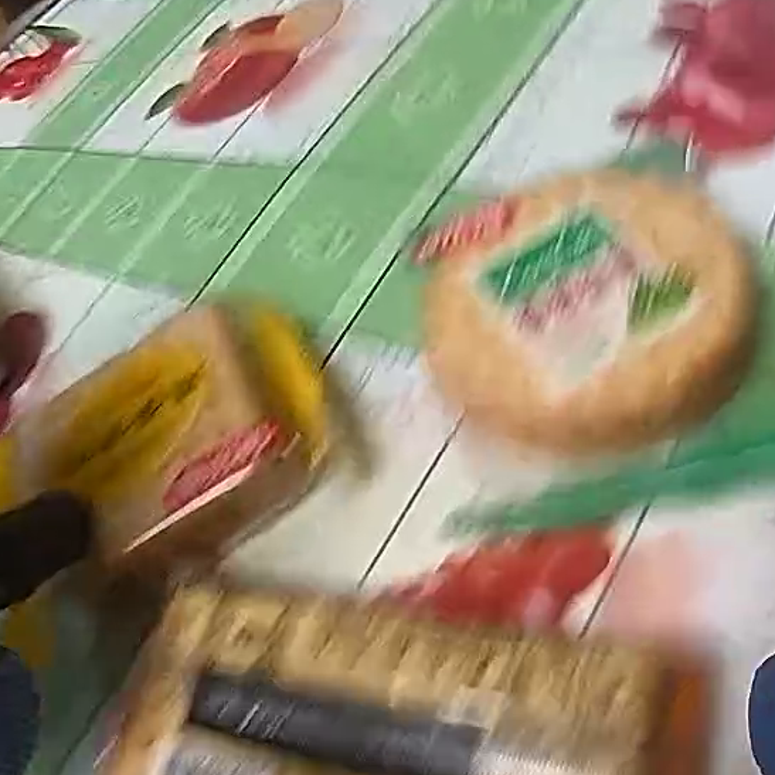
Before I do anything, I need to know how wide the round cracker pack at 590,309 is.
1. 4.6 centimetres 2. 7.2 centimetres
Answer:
2
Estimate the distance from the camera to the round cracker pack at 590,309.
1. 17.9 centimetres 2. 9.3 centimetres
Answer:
1
